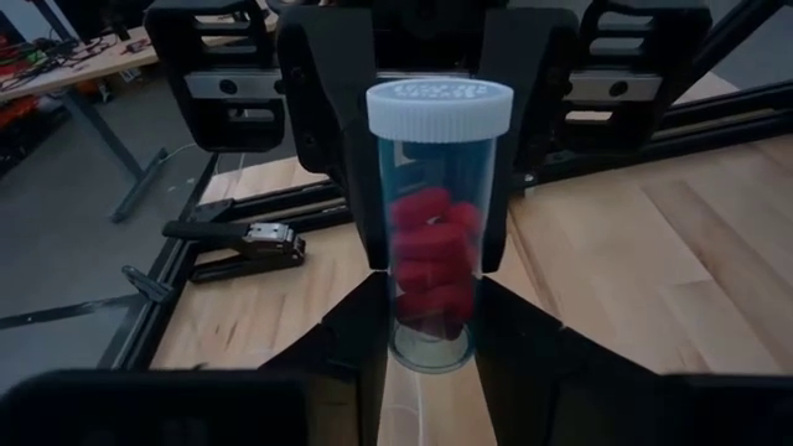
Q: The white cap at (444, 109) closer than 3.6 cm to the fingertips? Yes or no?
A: No.
